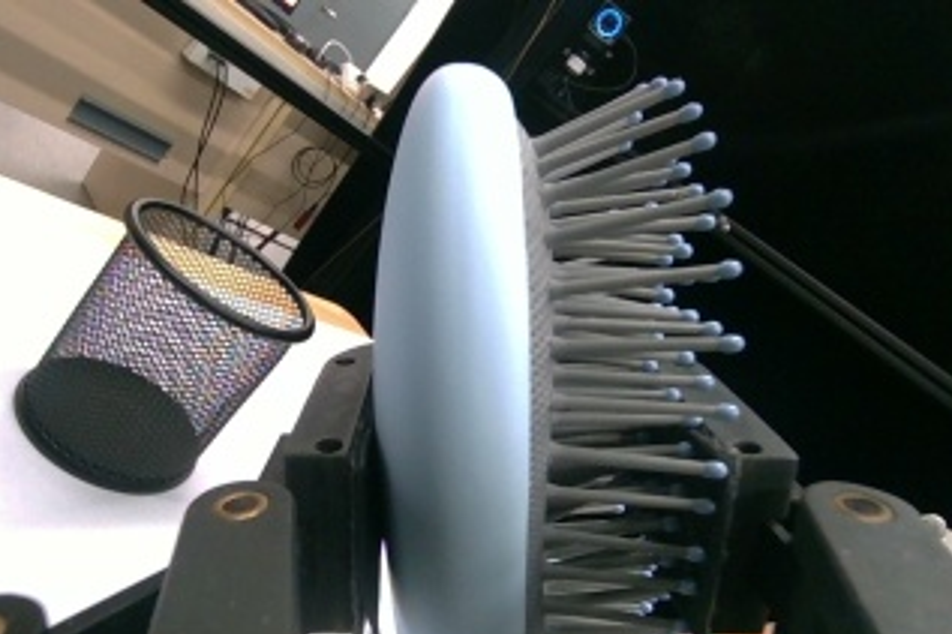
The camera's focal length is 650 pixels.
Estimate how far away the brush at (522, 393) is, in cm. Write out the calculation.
Real size ~ 4.5 cm
Opposite edges: (373, 393), (695, 393)
Size in pixels = 695 - 373 = 322 px
Distance = focal length * real size / size in pixels = 650 * 4.5 / 322 = 9.1 cm
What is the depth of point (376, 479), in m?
0.089
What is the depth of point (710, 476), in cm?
8.1
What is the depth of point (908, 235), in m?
1.073
